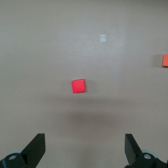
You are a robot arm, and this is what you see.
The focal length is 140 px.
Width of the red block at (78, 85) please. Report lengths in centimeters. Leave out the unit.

5.6

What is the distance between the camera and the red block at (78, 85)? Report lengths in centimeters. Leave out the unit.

53.9

